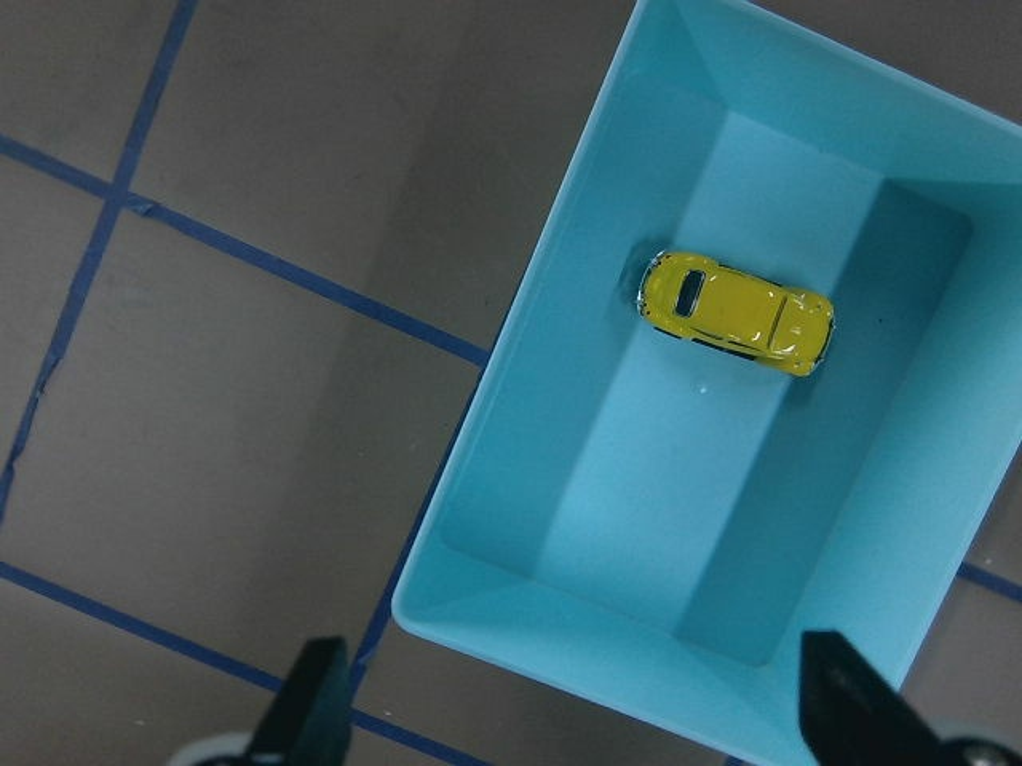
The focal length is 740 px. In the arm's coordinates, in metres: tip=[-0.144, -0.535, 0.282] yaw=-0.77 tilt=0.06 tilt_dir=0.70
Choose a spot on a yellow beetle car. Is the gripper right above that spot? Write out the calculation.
Yellow beetle car: pixel (697, 299)
Spot straight below the gripper: (533, 457)
Error right in the picture ≈ 0.089 m
Error up in the picture ≈ 0.089 m
Picture right, in the arm's axes = (cos(yaw), sin(yaw)) = (cos(-0.77), sin(-0.77)) = (0.718, -0.696)
Picture up, in the arm's axes = (-sin(yaw), cos(yaw)) = (0.696, 0.718)
Move = error right * picture right + error up * picture up = 0.089 * (0.718, -0.696) + 0.089 * (0.696, 0.718) = (0.126, 0.002) m
Target = tip + move = (-0.144, -0.535) + (0.126, 0.002) = (-0.018, -0.533) m
Length of the move = sqrt(0.126^2 + 0.002^2) = 0.126 m
Lined up (within 0.02 m)? 0.126 >= 0.02, so no
